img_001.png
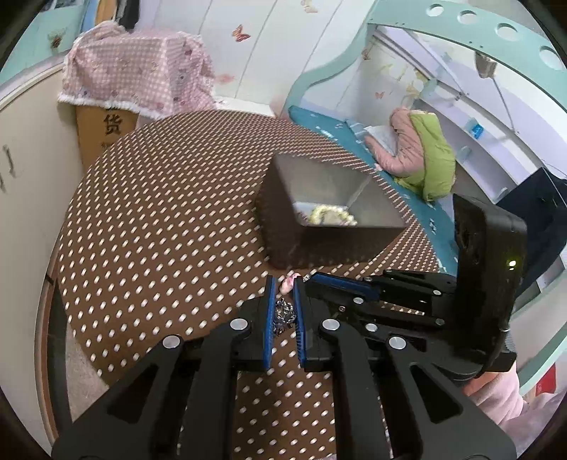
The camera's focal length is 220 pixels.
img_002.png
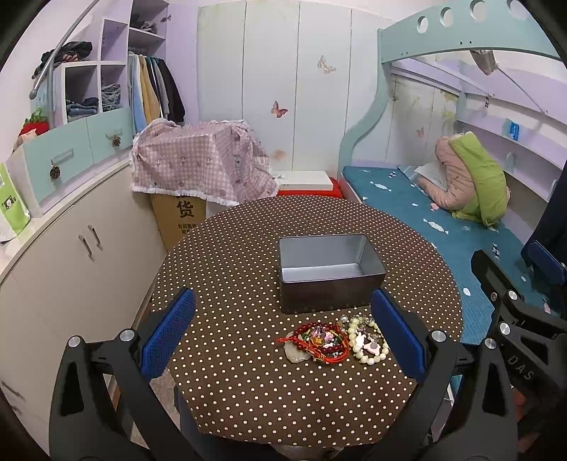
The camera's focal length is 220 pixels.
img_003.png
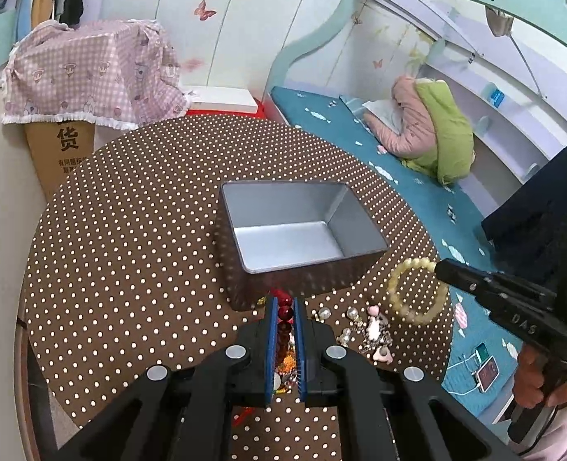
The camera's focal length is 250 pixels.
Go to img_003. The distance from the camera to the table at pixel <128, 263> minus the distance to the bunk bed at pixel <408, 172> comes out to -101.6 centimetres.
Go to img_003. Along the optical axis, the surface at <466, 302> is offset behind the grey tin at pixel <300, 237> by 42.0 centimetres.
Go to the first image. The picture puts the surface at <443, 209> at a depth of 140.2 centimetres.
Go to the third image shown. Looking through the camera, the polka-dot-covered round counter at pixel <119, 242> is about 21.8 centimetres away.
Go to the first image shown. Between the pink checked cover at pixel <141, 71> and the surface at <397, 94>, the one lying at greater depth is the surface at <397, 94>.
